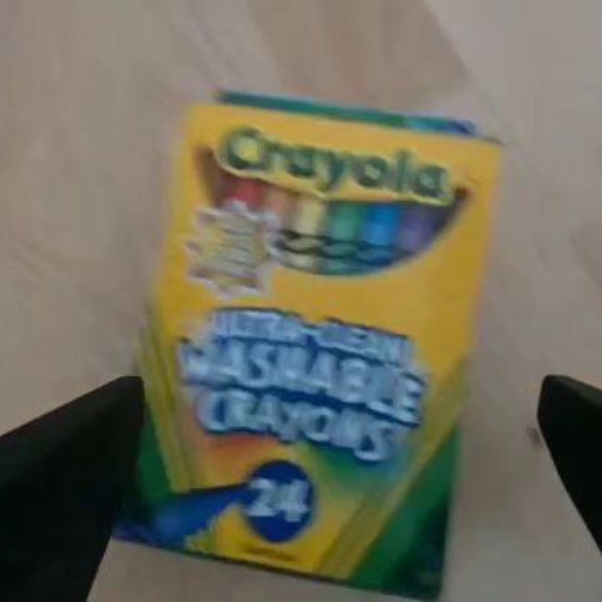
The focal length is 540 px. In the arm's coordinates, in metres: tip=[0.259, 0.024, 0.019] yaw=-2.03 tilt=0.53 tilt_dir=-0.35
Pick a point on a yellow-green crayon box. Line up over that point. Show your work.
Yellow-green crayon box: at (303, 358)
Spot straight below the gripper: (339, 395)
Offset right in the image ≈ -0.008 m
Offset up in the image ≈ 0.007 m
Image right, in the arm's axes = (cos(yaw), sin(yaw)) = (cos(-2.03), sin(-2.03)) = (-0.443, -0.896)
Image up, in the arm's axes = (-sin(yaw), cos(yaw)) = (0.896, -0.443)
Move = offset right × image right + offset up × image up = -0.008 × (-0.443, -0.896) + 0.007 × (0.896, -0.443) = (0.010, 0.004) m
New position = tip + move = (0.259, 0.024) + (0.010, 0.004) = (0.269, 0.028) m
Length of the move = √(0.010² + 0.004²) = 0.011 m
Lined up before moving (within 0.02 m)? 0.011 < 0.02, so yes
